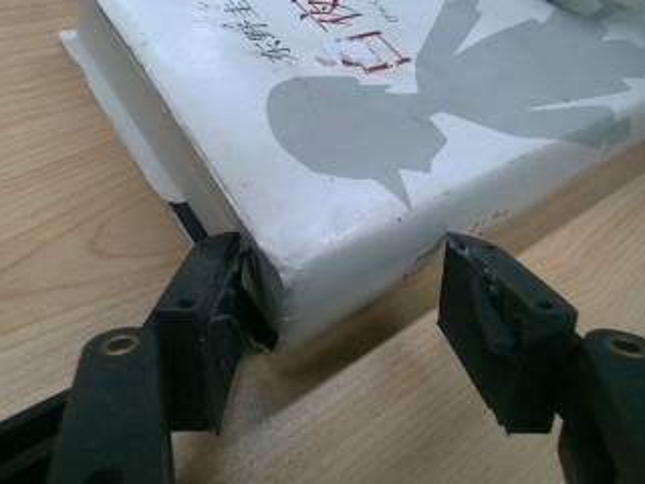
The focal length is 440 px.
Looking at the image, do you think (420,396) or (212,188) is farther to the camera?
(420,396)

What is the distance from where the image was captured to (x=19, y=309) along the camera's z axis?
101 mm

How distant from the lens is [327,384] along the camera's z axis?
0.363ft

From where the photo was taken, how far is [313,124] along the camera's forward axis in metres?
0.096

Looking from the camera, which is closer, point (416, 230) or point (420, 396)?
point (416, 230)

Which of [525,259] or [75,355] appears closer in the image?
[75,355]

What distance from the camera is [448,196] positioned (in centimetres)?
9.4

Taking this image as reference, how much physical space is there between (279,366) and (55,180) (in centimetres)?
8.5

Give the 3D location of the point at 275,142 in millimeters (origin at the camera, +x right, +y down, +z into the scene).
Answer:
(-10, -21, 91)

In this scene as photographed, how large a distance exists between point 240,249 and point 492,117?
0.073 meters

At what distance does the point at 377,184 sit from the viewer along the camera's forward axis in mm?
90

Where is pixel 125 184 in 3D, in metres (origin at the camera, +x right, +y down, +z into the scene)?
(-0.059, -0.017, 0.128)

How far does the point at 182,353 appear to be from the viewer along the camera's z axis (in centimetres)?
6.6

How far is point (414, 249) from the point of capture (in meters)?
0.094

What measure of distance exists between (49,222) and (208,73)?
0.062m

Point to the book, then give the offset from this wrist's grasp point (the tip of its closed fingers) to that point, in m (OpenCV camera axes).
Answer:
[394,130], offset (0.013, -0.033, -0.014)

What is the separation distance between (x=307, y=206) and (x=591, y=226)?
0.133 meters

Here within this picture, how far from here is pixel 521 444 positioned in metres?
0.115
